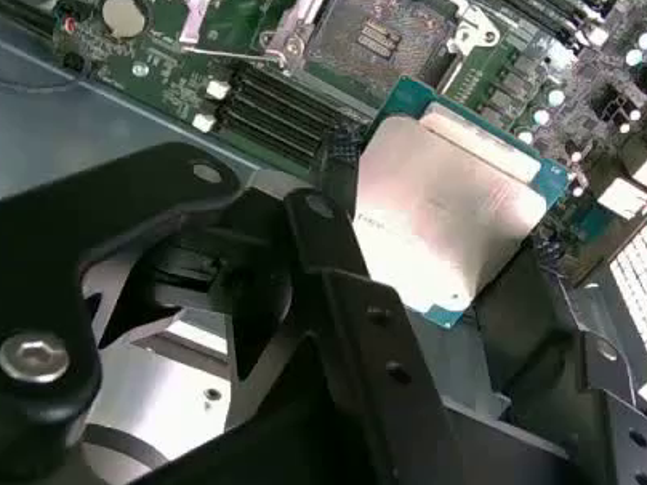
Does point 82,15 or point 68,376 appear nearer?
point 68,376

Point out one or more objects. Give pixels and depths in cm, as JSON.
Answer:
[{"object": "cpu", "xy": [442, 212], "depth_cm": 14.2}]

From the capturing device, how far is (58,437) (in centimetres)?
6.4

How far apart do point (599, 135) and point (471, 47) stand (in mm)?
87

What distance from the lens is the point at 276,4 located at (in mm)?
312

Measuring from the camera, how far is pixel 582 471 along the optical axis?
0.273ft

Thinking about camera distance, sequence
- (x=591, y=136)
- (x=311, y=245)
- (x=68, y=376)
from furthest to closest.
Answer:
(x=591, y=136) → (x=311, y=245) → (x=68, y=376)

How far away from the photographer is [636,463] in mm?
81

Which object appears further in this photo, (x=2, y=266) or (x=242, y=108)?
(x=242, y=108)

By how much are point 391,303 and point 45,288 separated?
0.143ft

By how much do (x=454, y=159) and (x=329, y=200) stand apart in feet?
0.123

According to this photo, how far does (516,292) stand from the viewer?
0.139 meters

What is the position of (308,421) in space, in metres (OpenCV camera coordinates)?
(-0.002, 0.021, 0.074)

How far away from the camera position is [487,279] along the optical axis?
14.9cm

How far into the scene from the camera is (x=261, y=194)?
0.378ft

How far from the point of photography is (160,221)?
0.092m

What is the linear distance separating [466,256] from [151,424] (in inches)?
12.30

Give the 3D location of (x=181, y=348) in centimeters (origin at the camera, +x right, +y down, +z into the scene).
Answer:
(-5.1, 3.9, 23.7)
